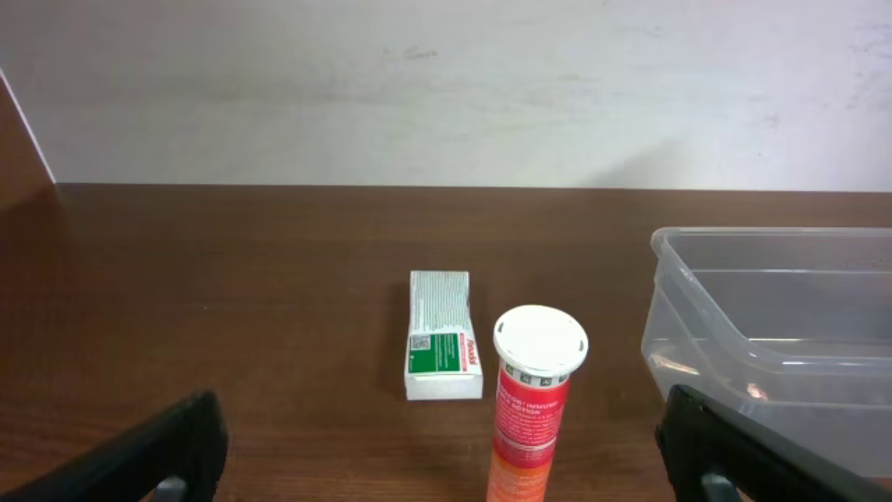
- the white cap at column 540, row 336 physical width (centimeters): 3
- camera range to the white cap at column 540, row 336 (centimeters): 16
